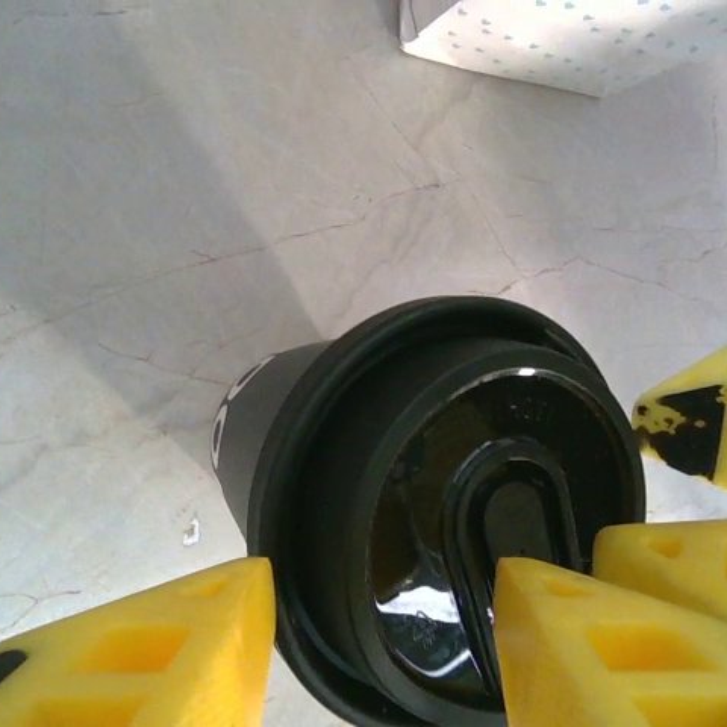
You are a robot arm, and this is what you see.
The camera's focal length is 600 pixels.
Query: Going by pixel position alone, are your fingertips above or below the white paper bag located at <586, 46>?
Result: below
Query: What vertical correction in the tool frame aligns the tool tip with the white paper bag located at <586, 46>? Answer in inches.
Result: up 3.3 in
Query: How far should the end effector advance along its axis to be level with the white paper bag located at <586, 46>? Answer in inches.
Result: 7.0 in
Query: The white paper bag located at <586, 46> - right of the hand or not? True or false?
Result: true
